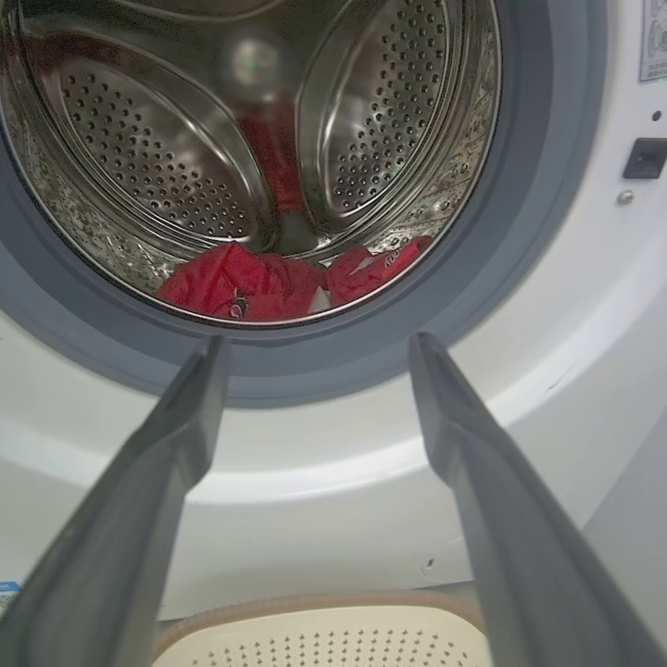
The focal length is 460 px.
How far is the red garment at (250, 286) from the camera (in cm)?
50.3
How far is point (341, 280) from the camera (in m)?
0.523
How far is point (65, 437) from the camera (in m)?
0.313
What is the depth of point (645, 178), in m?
0.256
